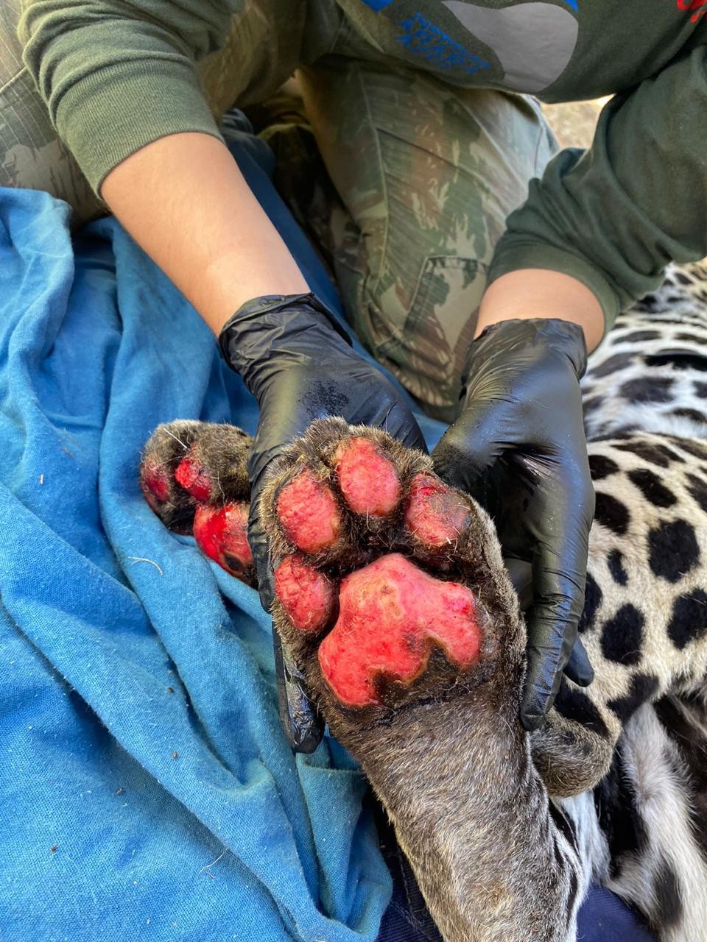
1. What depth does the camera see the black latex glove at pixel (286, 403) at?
44 centimeters
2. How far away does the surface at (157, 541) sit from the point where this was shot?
47 centimeters
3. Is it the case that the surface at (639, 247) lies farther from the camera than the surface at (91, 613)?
yep
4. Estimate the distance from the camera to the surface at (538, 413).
45 centimeters
